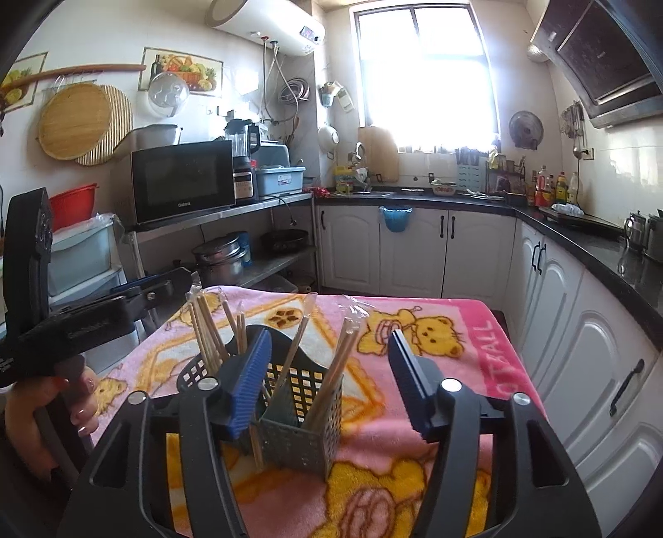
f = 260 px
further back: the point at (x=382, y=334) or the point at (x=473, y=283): the point at (x=473, y=283)
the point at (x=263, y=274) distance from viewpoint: 1.3 m
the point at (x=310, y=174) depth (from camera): 1.8 m
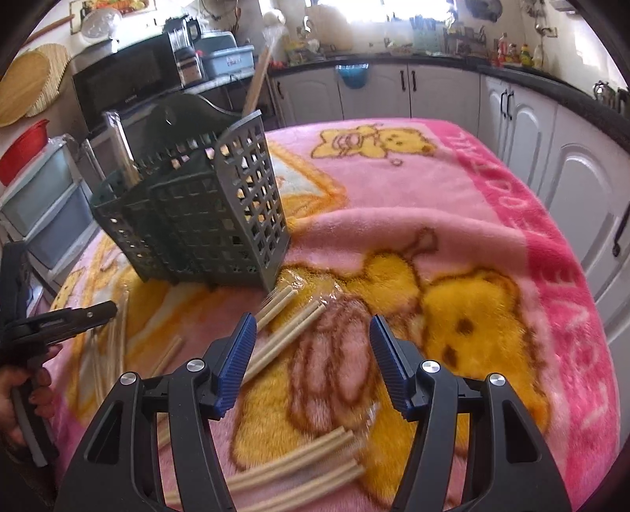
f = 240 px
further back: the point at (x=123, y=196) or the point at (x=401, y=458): the point at (x=123, y=196)
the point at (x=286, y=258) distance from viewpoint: 0.2 m
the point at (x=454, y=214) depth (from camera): 0.2 m
